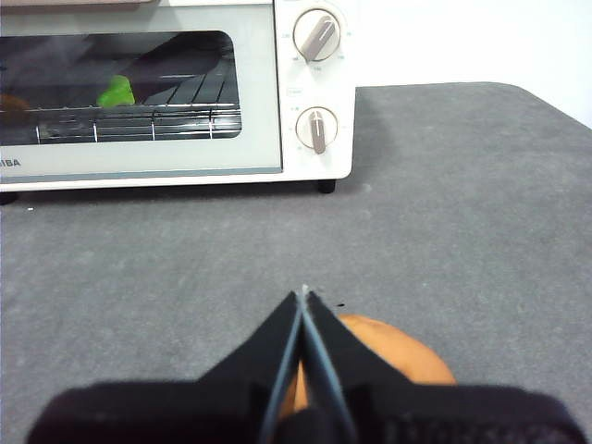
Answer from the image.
Looking at this photo, what's the depth of the oven at [277, 138]? Tell me briefly.
It's 0.375 m away.
depth of the spot at [141, 198]
Tell me briefly.
About 0.419 m.
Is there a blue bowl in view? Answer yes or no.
No.
Between the spot at [546, 355] and the spot at [20, 155], which is nearer the lens? Tell me briefly.
I'd say the spot at [546, 355].
